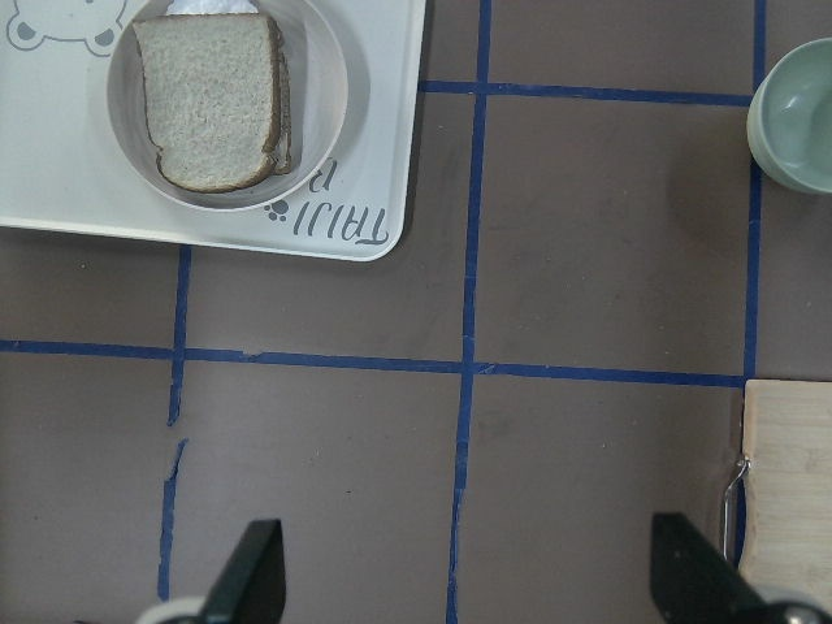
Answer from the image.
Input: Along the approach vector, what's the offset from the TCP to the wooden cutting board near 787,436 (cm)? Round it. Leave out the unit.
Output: 33
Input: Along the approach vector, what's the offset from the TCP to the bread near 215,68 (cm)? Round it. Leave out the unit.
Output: 34
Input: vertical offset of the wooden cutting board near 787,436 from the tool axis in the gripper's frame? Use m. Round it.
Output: 0.08 down
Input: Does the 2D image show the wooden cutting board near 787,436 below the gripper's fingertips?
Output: no
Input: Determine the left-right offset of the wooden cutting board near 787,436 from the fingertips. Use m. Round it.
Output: 0.29 right
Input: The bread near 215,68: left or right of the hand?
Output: left
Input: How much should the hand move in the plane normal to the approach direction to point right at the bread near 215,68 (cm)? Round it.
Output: 17 left, 21 up
